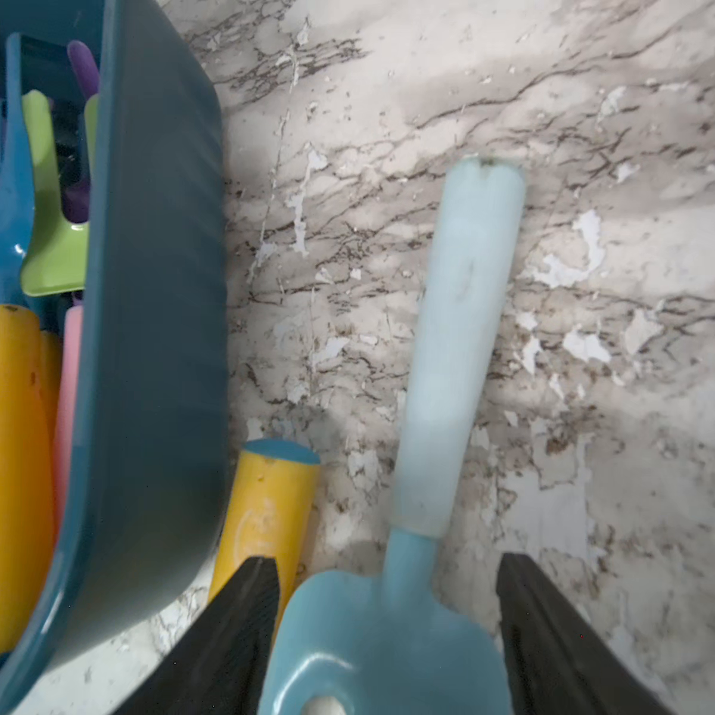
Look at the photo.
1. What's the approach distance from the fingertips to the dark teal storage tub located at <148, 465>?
0.7 inches
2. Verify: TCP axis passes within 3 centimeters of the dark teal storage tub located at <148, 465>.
no
